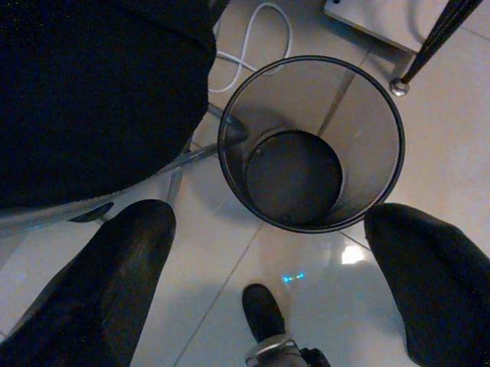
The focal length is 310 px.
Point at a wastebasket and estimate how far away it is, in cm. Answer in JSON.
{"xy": [311, 141], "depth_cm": 71.0}
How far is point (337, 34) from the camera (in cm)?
75.2
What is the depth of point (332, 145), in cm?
67.9
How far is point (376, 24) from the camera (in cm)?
67.3
